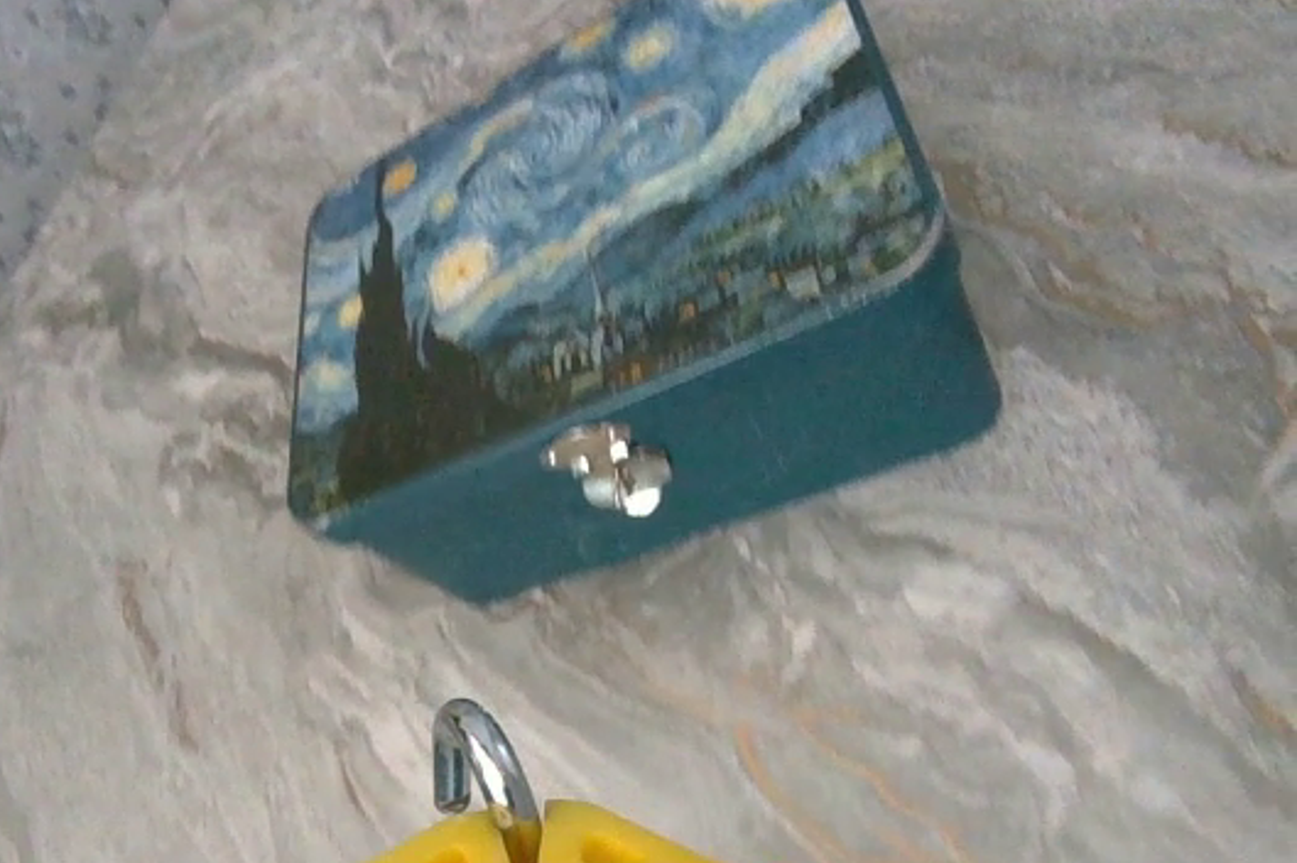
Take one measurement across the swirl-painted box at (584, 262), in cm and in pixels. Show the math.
Actual size ≈ 14.3 cm
Edge pixels: (518, 71), (681, 539)
Apparent size = √((681 - 518)² + (539 - 71)²) = 496 px
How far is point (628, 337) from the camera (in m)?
0.21
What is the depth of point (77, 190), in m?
0.67
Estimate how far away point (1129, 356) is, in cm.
22.3
